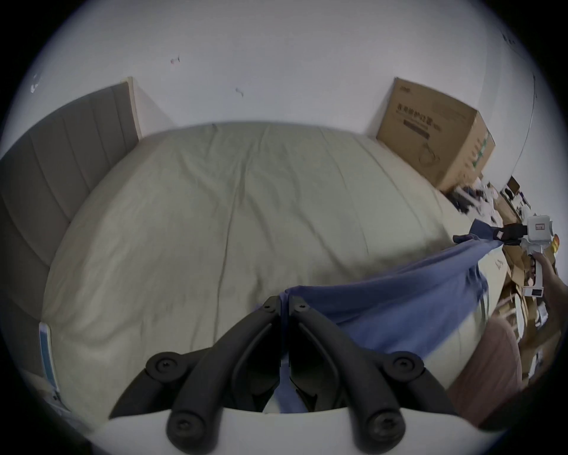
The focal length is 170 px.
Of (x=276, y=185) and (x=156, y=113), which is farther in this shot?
(x=156, y=113)

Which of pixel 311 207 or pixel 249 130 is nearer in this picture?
pixel 311 207

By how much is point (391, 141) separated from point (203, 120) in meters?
1.121

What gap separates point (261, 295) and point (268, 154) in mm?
436

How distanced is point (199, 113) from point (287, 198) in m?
0.781

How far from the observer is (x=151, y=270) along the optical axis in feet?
0.713

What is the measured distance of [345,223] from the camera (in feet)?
1.114

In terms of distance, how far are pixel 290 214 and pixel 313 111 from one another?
0.824m

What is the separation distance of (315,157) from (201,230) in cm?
43.4

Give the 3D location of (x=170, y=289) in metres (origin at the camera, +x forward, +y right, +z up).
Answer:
(0.205, -0.172, -0.093)

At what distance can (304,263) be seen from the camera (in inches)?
10.48

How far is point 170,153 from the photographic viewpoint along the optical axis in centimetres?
48.2

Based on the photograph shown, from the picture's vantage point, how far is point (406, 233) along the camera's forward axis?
1.146ft

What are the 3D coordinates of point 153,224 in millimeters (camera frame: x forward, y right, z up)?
(275, -264, 7)

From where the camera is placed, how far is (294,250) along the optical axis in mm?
280

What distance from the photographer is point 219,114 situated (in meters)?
0.725

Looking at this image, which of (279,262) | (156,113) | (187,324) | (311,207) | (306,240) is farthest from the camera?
(156,113)

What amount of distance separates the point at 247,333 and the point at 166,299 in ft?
0.695

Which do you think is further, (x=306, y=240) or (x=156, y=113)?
(x=156, y=113)

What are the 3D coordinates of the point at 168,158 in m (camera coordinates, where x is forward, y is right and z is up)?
(0.454, -0.396, 0.237)

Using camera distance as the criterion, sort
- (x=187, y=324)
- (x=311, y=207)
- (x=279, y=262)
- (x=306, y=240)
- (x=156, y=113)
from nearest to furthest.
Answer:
(x=187, y=324), (x=279, y=262), (x=306, y=240), (x=311, y=207), (x=156, y=113)

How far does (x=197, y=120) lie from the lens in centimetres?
71.2

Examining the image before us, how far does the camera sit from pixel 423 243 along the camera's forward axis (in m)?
0.334
